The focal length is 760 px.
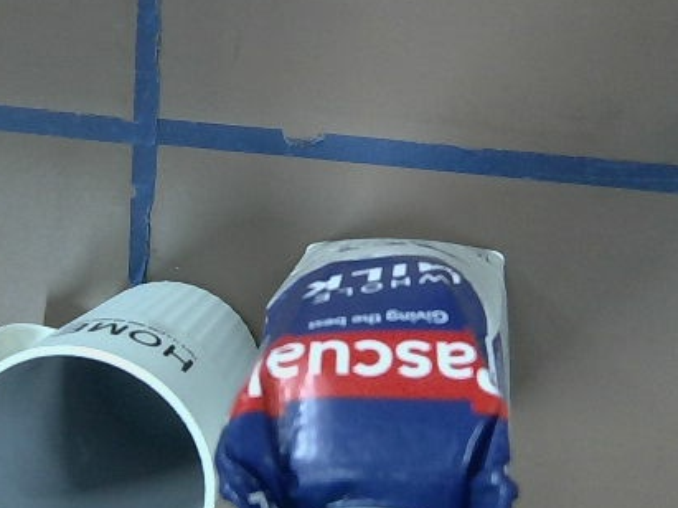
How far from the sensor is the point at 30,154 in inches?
11.93

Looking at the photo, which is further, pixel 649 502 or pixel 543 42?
pixel 649 502

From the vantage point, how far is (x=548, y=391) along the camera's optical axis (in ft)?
0.989

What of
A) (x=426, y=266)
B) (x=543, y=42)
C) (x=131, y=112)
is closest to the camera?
(x=426, y=266)

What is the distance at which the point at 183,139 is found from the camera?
0.970ft

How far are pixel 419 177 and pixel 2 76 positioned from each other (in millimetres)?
168

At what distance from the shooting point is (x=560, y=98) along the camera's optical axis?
0.914ft

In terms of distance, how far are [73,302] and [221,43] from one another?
123mm

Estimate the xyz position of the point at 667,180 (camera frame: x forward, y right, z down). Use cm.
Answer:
(28.1, 11.8, -2.6)

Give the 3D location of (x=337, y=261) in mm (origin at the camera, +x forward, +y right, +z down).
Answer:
(185, 0, 2)

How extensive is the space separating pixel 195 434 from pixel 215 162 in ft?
0.388

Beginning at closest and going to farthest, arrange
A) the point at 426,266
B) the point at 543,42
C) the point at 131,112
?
the point at 426,266 → the point at 543,42 → the point at 131,112

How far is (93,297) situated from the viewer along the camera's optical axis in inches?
12.35

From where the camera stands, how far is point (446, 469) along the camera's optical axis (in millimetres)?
125

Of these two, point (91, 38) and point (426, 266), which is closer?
point (426, 266)

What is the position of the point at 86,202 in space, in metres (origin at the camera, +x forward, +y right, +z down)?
(0.305, -0.102, -0.021)

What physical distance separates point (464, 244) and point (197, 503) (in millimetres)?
136

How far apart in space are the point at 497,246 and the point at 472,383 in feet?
0.549

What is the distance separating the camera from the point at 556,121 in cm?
28.0

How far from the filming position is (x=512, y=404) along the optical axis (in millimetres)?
304

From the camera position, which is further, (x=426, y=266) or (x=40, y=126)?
(x=40, y=126)

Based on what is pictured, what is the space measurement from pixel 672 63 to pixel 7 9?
247 mm

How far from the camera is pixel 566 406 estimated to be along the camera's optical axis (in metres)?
0.302
